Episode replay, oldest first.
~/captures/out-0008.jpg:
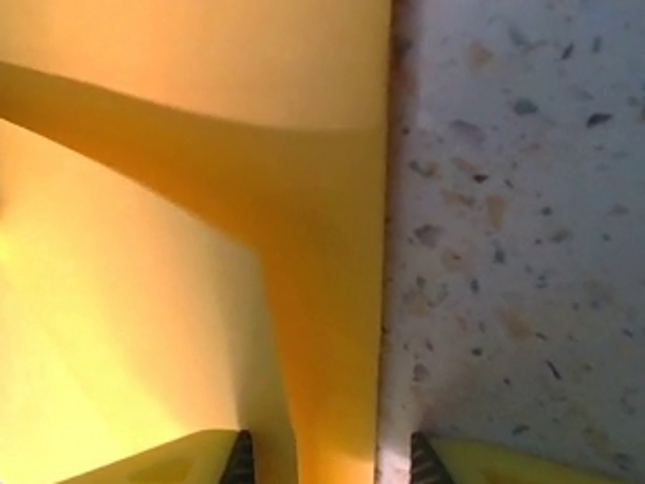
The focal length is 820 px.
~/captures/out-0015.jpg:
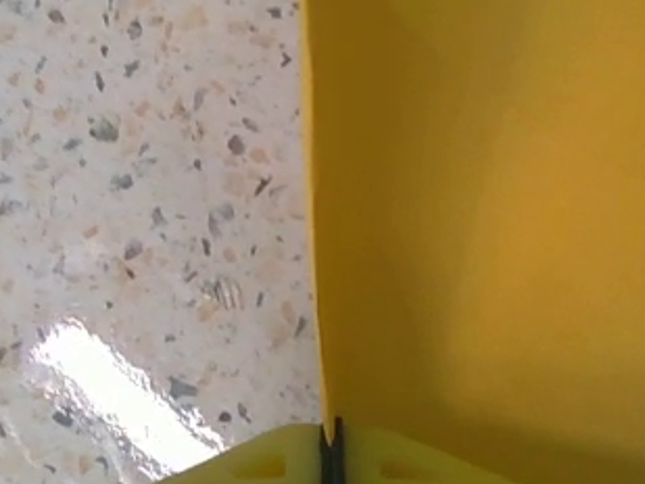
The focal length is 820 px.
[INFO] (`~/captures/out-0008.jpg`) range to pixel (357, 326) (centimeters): 9.1
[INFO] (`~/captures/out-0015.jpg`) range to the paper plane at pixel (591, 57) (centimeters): 9.3
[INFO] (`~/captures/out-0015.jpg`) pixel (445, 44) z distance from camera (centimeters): 9.9
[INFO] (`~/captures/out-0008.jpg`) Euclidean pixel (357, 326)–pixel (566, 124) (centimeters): 3.4
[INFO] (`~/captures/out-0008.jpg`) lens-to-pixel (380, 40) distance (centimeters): 7.4
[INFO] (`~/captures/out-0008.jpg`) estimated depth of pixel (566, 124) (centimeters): 6.8
